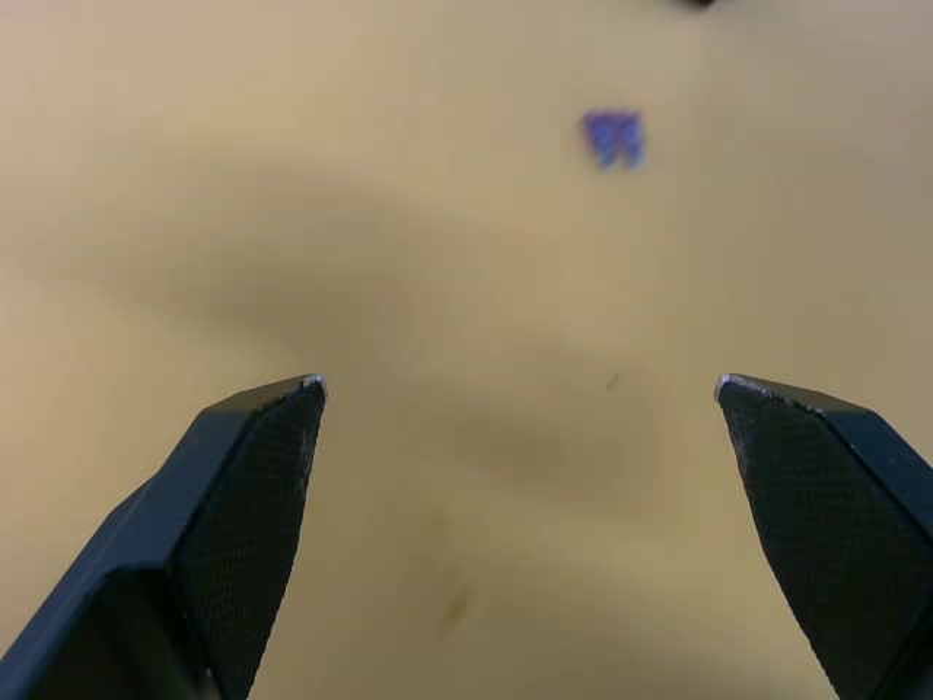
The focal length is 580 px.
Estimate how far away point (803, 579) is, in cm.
7.7
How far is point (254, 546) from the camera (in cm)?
7.1
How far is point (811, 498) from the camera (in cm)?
7.5
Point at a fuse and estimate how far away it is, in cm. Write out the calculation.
Position in the image: (615, 137)
Opposite edges: (586, 140), (645, 140)
Span in pixels = 645 - 586 = 59 px
Physical span ≈ 2.0 cm
Distance = focal length × physical span / span in pixels = 580 × 2.0 / 59 = 19.7 cm
